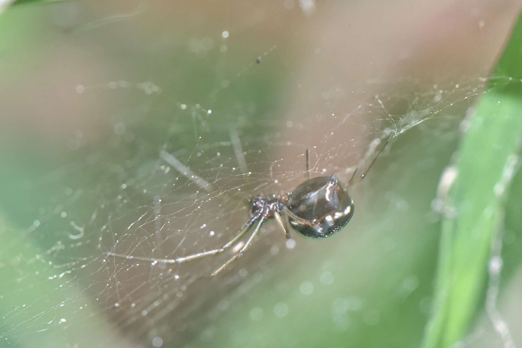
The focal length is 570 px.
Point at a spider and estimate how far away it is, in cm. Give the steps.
Location: (299, 208)
Opposite edges: (107, 254), (393, 135)
Size in the image = √((393 − 107)² + (254 − 135)²) = 310 px
Real size ≈ 1.1 cm
Distance = focal length × real size / size in the image = 570 × 1.1 / 310 = 2.0 cm
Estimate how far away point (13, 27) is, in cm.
3.2
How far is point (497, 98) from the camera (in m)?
0.024
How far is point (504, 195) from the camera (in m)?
0.025
